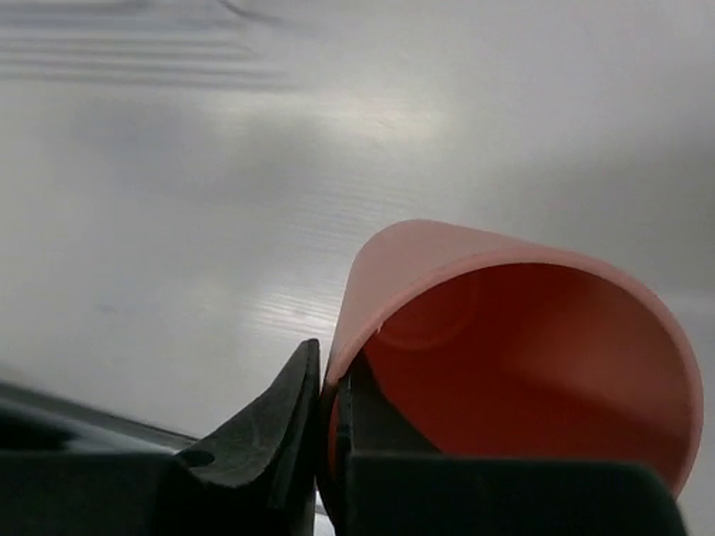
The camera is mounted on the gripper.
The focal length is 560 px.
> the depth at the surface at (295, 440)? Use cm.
That's 8.3 centimeters.
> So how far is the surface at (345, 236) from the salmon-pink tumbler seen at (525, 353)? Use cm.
About 19.1 centimeters.
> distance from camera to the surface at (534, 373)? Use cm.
18.4 centimeters, roughly.
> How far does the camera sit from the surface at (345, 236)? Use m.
I'd say 0.362 meters.
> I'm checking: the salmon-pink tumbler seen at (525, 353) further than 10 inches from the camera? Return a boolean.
false
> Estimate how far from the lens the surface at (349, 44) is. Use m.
Around 0.349 meters.
